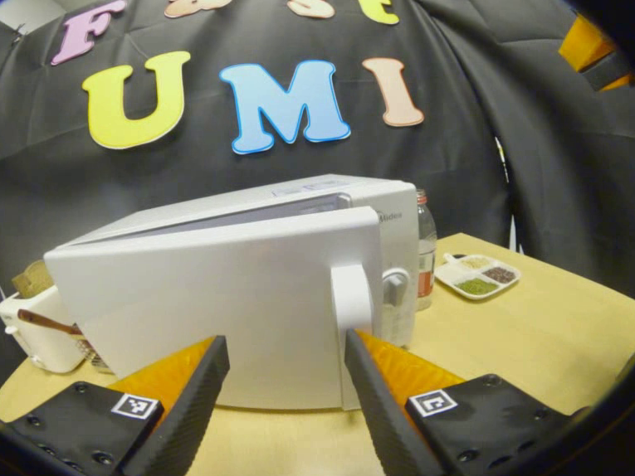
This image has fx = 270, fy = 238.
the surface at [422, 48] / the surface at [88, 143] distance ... 52.5 in
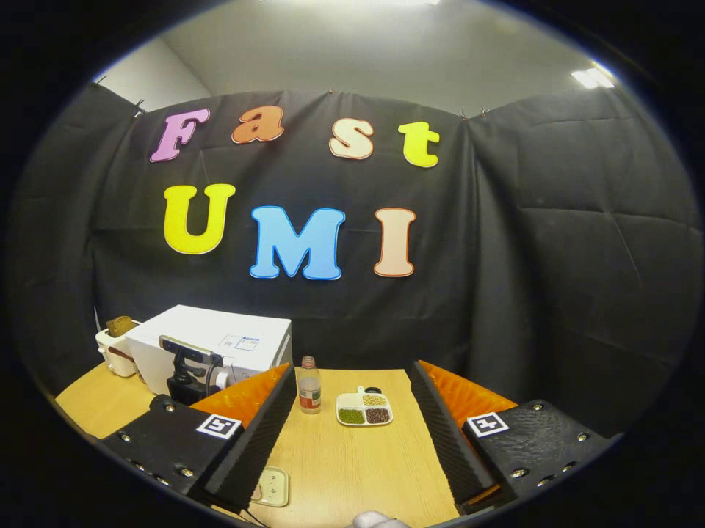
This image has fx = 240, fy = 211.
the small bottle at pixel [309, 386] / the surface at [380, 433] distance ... 9.0 in
